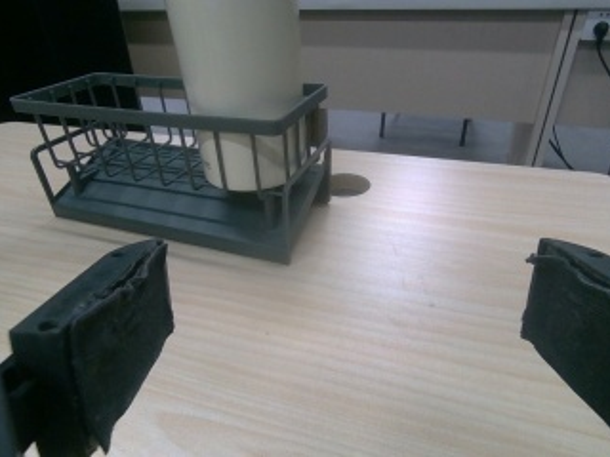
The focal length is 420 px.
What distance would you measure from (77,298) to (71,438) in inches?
0.84

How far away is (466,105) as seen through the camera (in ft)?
4.852

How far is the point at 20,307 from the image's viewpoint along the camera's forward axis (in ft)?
0.880

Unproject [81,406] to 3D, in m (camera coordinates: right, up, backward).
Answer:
(-0.034, -0.027, -0.063)

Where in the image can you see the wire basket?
(162, 204)

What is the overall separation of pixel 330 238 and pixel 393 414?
0.152m

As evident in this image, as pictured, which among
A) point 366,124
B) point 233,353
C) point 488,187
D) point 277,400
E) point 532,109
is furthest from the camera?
point 366,124

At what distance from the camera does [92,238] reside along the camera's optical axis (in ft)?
1.099

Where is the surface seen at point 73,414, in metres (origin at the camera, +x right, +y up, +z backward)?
(-0.035, -0.028, -0.062)

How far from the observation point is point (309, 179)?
0.334 metres

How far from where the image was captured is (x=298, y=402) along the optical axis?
0.204 m

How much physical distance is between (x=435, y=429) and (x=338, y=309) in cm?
8.9

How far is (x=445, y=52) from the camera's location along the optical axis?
4.599 feet

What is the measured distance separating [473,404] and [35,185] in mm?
441

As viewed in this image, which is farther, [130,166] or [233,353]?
[130,166]

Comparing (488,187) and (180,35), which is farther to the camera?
(488,187)

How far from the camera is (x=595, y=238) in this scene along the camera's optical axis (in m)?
0.310

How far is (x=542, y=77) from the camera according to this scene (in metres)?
1.346
